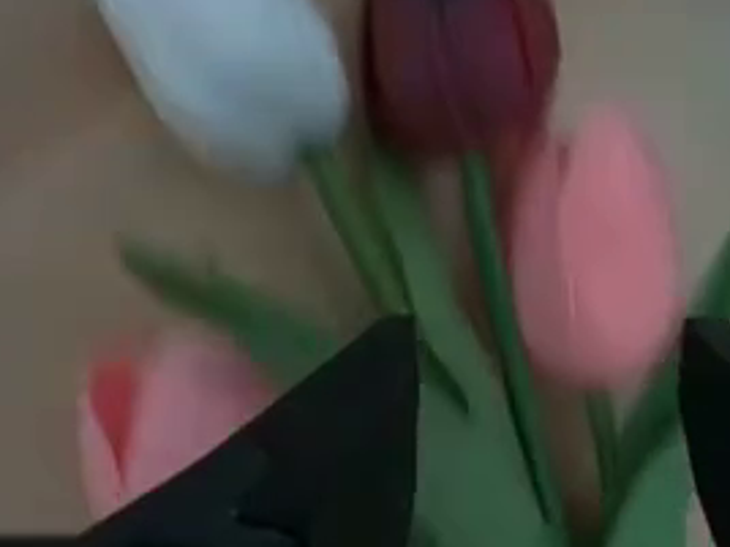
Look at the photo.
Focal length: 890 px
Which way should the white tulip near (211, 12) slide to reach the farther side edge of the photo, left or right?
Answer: Right
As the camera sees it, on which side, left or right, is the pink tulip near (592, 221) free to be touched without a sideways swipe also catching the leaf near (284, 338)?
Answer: Right
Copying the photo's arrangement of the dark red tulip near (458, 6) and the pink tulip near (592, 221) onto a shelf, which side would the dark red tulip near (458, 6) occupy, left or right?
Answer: Left
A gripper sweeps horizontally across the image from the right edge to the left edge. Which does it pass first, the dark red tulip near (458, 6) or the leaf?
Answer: The dark red tulip
